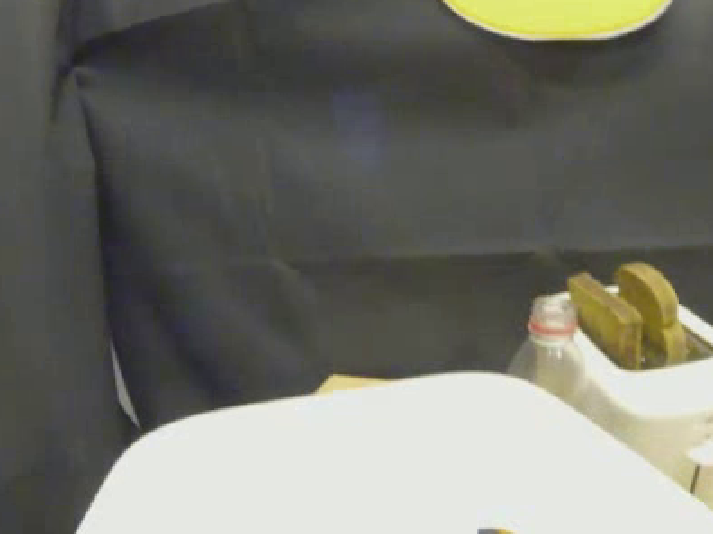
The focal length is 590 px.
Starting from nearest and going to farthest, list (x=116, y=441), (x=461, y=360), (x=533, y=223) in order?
(x=533, y=223) < (x=461, y=360) < (x=116, y=441)

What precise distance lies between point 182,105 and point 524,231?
1.722 ft

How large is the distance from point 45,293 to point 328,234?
0.445 meters

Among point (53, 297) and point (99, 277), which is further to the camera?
point (99, 277)

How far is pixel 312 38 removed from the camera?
705mm

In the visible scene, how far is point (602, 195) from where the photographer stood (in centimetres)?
65.5

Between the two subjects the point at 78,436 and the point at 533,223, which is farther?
the point at 78,436

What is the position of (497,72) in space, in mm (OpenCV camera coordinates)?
(171, -272, 650)

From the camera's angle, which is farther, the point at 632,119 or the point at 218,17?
the point at 218,17

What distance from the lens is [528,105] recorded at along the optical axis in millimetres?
651

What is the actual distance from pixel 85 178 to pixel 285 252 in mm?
379

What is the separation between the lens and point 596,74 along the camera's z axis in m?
0.613

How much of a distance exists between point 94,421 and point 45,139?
1.724ft

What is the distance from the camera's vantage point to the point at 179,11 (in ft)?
2.455

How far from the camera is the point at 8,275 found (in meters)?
0.718

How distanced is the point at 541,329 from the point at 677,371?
0.368 feet

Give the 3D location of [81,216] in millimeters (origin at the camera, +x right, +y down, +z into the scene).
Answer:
(-448, -98, 859)

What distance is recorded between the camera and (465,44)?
65.1 centimetres

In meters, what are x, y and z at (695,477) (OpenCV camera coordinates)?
(0.249, 0.172, 0.340)

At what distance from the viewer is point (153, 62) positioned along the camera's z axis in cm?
78.2

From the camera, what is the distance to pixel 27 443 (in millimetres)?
717

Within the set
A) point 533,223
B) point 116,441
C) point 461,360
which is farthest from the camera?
point 116,441

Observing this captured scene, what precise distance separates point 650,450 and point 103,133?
885mm
